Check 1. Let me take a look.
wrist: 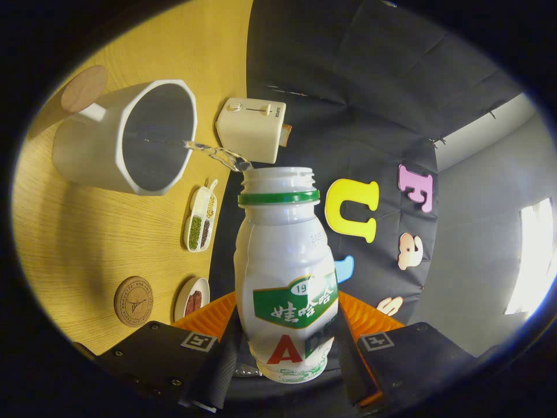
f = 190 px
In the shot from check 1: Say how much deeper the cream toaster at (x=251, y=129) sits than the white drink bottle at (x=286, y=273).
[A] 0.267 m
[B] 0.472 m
[B]
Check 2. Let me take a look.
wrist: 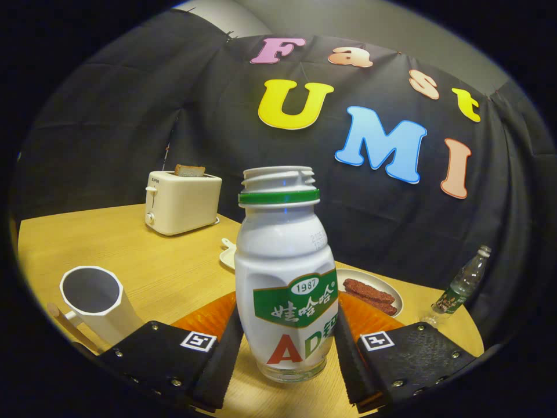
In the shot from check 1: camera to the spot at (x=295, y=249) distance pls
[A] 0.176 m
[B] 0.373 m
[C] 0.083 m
[C]
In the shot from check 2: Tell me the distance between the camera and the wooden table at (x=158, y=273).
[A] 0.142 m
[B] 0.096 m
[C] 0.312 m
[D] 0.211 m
[C]
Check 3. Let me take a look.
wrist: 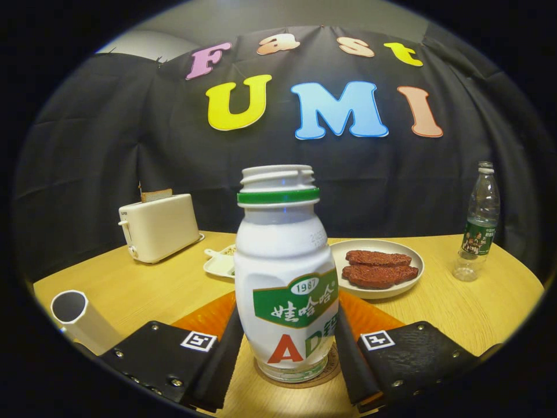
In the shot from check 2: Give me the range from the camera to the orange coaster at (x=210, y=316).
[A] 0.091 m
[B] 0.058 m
[A]
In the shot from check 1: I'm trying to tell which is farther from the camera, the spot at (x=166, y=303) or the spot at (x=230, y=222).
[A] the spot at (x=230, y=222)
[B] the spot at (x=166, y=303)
[A]
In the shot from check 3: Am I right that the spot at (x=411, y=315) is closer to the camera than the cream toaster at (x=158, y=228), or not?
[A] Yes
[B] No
[A]
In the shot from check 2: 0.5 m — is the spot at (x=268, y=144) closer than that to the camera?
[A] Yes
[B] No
[B]
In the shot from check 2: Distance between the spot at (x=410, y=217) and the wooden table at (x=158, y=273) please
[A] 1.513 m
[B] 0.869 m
[B]
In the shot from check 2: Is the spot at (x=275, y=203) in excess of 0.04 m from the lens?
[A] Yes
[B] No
[A]
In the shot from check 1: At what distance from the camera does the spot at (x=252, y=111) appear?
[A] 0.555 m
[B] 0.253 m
[A]
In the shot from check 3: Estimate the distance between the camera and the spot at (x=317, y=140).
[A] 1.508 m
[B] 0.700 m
[B]
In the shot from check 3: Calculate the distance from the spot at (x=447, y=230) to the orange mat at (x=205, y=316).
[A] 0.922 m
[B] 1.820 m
[A]
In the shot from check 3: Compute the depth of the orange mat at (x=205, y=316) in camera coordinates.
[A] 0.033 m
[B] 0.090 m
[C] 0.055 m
[B]
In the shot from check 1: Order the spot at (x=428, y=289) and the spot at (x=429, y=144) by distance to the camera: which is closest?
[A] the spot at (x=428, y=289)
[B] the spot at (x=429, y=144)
[A]
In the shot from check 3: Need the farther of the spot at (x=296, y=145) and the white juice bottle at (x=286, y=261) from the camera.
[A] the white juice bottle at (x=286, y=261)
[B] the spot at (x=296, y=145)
[B]
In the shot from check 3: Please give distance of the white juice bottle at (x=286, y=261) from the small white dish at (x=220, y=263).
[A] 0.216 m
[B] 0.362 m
[B]
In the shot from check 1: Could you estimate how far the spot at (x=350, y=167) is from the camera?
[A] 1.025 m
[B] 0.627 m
[A]
